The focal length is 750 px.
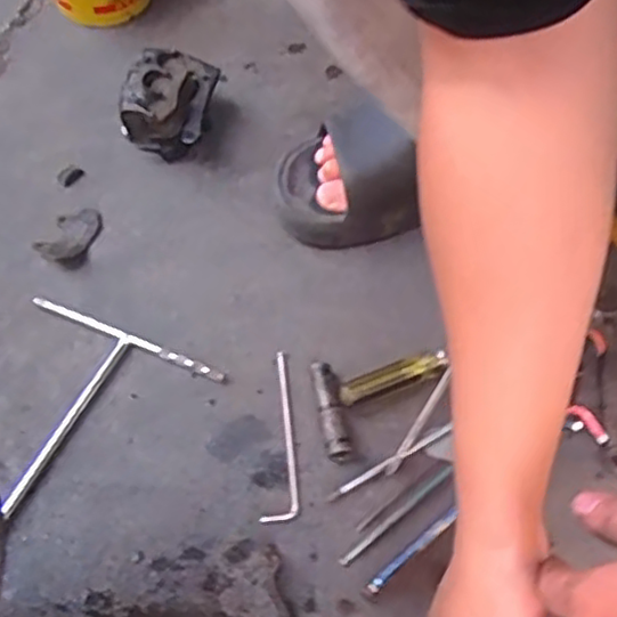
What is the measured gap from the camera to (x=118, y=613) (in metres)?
0.514

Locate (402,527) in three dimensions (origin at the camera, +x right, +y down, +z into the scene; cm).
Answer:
(6.8, 15.9, 53.0)

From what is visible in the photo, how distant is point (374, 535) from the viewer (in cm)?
52.7

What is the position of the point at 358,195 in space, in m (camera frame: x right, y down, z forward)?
(0.044, -0.096, 0.642)

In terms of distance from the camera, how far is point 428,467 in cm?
55.0

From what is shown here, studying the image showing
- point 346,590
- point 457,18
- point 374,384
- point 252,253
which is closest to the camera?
point 457,18

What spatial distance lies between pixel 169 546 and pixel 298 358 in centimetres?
17.5

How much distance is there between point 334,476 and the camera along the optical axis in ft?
1.826

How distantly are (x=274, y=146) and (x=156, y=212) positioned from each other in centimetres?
13.2

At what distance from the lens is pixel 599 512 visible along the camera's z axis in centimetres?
33.0

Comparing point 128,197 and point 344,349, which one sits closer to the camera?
point 344,349

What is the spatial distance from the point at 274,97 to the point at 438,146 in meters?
0.459

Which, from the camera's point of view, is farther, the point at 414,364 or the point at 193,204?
the point at 193,204

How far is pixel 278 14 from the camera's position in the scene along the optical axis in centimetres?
83.3

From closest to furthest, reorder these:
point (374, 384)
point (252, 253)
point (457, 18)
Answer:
point (457, 18), point (374, 384), point (252, 253)

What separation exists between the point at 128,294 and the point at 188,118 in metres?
0.178

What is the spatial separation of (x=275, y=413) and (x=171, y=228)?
20.9cm

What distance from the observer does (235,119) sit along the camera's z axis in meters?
0.762

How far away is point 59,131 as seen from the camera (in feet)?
2.511

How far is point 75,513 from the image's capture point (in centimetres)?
55.0

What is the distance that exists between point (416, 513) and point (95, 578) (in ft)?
0.758

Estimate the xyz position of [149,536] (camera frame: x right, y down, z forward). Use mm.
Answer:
(-113, 165, 539)

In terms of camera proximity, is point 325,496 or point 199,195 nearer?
point 325,496
